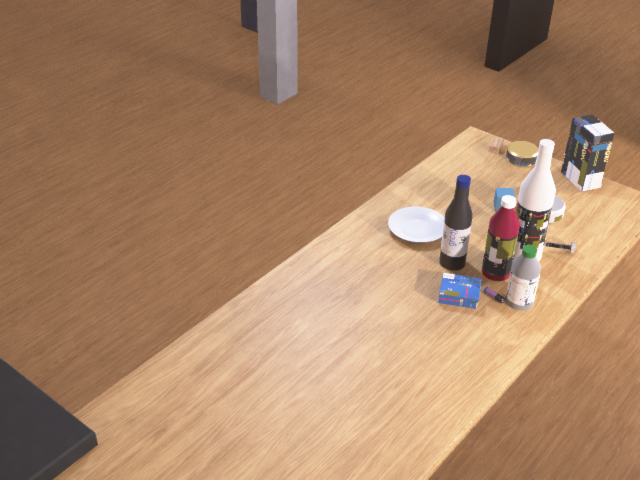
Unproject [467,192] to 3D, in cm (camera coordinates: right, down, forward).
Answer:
(31.6, -10.2, 184.1)

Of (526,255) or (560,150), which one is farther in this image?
(560,150)

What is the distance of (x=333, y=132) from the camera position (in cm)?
410.0

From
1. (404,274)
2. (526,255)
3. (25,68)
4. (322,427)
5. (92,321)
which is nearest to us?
(322,427)

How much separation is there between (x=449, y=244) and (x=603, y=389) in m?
1.212

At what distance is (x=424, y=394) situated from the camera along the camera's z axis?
1653 mm

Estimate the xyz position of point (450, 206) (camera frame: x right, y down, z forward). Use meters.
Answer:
(0.284, -0.073, 1.872)

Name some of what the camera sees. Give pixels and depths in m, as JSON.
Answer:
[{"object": "bottle", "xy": [536, 202], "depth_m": 1.865}]

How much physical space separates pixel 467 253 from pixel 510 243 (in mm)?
158

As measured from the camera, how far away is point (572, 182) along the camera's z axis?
7.337 feet

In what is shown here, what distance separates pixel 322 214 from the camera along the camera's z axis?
3572 mm

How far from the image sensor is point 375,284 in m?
1.908

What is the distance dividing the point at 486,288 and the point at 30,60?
355.9 centimetres

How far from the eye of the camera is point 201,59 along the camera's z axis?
4.700 m

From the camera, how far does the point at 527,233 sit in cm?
191.9

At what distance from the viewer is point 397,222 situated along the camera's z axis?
2.075 m

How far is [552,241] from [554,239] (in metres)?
0.010
